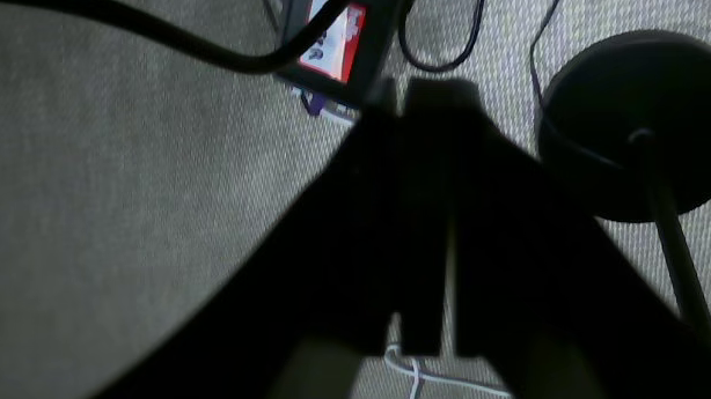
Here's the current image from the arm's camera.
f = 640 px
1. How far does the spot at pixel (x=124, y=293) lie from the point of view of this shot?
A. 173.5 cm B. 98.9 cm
B. 98.9 cm
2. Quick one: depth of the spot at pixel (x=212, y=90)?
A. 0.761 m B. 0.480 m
A. 0.761 m
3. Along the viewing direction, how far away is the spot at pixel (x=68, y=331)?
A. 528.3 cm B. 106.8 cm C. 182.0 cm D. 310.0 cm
B. 106.8 cm
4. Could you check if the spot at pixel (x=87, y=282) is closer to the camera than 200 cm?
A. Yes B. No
A. Yes
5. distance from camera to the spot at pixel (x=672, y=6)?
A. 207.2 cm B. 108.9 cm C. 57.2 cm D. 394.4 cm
C. 57.2 cm
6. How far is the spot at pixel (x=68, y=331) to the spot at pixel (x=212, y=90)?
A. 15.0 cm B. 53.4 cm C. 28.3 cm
B. 53.4 cm
